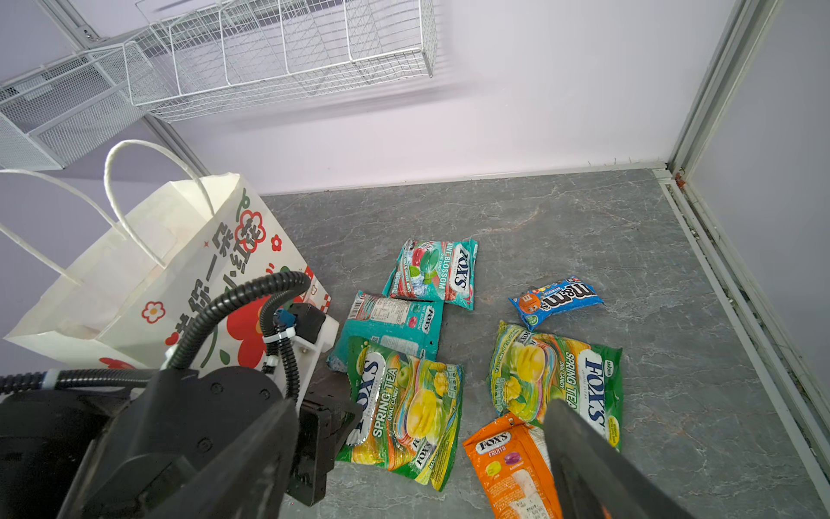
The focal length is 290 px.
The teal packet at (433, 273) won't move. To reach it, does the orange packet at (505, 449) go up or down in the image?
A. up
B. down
A
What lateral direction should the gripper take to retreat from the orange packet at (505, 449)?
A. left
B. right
A
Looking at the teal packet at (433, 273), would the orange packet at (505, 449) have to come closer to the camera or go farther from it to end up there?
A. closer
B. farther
B
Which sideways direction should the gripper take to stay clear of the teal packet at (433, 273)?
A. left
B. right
A
